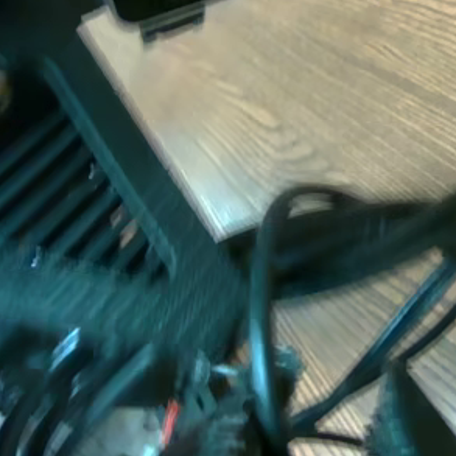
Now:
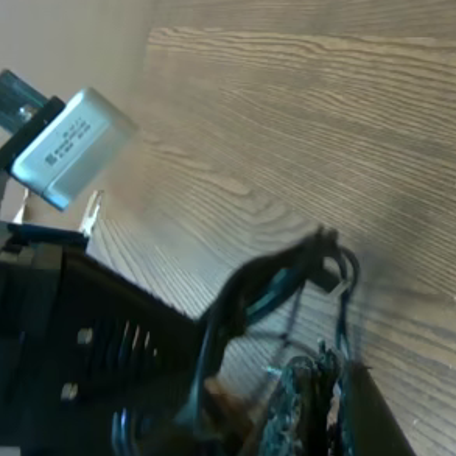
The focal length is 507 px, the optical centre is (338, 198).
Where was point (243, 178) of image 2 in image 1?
[274, 110]
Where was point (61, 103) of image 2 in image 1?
moved
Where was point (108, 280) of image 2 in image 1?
moved
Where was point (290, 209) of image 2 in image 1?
[317, 152]
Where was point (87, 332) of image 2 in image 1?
moved
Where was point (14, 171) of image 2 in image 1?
moved
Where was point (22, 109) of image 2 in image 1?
moved
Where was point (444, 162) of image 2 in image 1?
out of view
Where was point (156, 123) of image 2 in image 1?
[193, 37]
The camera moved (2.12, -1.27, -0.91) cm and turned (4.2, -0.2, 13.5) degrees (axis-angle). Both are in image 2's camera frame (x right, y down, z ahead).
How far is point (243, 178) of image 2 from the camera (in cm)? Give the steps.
Same point in image 1: (274, 110)
Lens distortion: small
With the camera's turn undone = (274, 110) rotated by (-4.2, 0.2, -13.5) degrees = (262, 164)
Disparity in x = 262 - 243 = 19 px
Pixels from centre = 262 - 338 = -76 px
Depth = (focal length * move right - pixels from centre * move ahead) / disparity = (507 * 2.12 - (-76) * (-0.91)) / 19 = (1074.84 - 69.16) / 19 = 1005.68 / 19 = 52.9 cm
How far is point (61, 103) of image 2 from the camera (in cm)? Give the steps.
Same point in image 1: it moved, so can't triangulate
Depth by eye: about 18.0 cm
